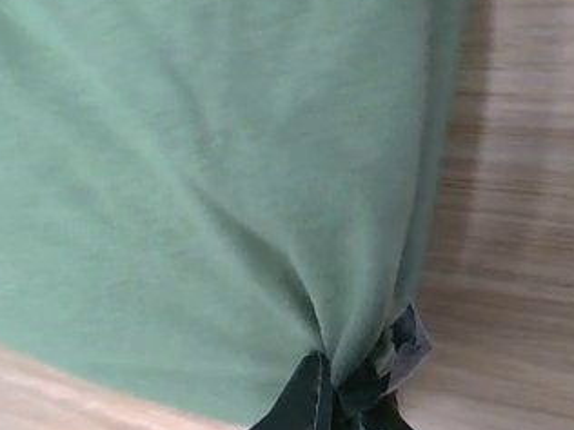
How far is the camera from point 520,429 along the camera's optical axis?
0.137m

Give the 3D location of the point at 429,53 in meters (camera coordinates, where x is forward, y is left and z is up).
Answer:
(0.131, -0.026, 0.029)

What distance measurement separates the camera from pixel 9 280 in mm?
209

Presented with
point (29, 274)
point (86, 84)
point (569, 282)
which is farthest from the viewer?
point (29, 274)

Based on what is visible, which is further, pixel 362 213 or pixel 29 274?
pixel 29 274

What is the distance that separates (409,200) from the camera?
0.137 meters

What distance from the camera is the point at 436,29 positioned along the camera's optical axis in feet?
0.427

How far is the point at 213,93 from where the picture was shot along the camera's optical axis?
0.520 feet

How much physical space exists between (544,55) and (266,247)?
0.071 metres

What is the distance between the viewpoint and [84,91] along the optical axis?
182mm

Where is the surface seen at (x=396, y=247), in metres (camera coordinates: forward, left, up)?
(0.137, -0.021, -0.006)

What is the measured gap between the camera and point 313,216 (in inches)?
5.82

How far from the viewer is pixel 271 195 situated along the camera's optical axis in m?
0.153

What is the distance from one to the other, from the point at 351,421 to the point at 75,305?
0.379ft

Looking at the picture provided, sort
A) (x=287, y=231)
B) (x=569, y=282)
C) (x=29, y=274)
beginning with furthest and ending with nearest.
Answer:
(x=29, y=274) > (x=287, y=231) > (x=569, y=282)

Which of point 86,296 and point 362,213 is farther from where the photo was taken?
point 86,296

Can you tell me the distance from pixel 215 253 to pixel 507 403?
0.073 m

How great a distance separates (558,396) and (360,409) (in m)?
0.047

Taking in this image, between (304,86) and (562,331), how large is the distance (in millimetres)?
69

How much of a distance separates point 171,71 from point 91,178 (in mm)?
39

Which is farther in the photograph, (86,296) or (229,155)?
(86,296)

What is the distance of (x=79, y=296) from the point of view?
19.5cm

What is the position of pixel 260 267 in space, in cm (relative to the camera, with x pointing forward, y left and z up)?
(15.9, 0.6, -1.2)
